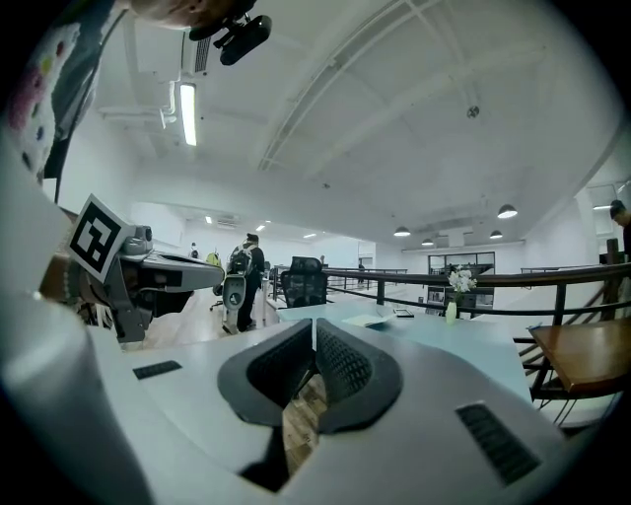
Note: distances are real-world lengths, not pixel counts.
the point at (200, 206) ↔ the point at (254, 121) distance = 2.19 m
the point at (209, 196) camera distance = 2.95 m
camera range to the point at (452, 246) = 4.44 m
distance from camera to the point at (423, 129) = 1.94 m
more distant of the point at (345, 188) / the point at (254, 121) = The point at (345, 188)
